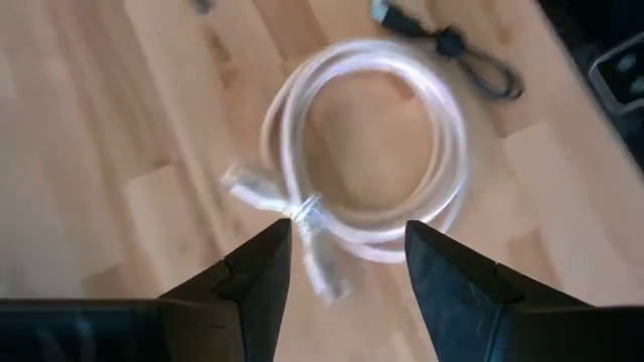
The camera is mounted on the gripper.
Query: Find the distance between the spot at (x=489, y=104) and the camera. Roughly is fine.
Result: From the lens, the spot at (x=489, y=104) is about 251 mm away.
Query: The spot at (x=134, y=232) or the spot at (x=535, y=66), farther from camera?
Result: Checking the spot at (x=134, y=232) against the spot at (x=535, y=66), the farther from the camera turns out to be the spot at (x=535, y=66).
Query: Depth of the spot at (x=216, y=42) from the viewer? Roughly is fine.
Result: Relative to the camera, the spot at (x=216, y=42) sits at a depth of 238 mm.
